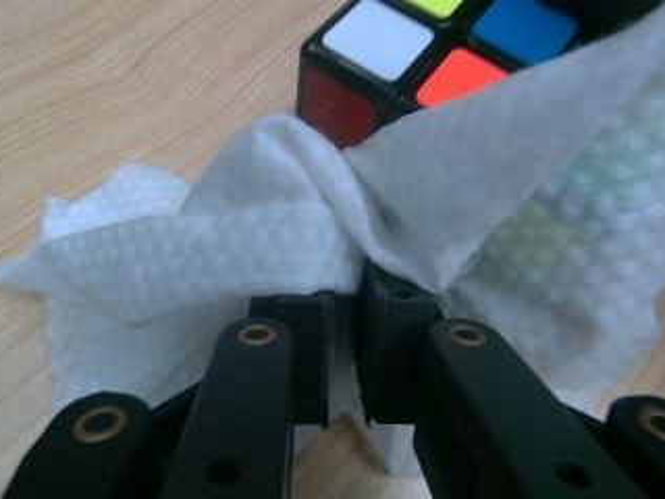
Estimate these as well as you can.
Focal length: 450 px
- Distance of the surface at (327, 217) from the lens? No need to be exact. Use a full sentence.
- The distance from the camera to the surface at (327, 217) is 7 cm.
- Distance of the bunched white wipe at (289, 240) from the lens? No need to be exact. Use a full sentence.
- The distance from the camera to the bunched white wipe at (289, 240) is 6 cm.
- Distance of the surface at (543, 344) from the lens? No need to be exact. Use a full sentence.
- The distance from the camera to the surface at (543, 344) is 8 cm.
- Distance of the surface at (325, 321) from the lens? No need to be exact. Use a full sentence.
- The distance from the camera to the surface at (325, 321) is 6 cm.
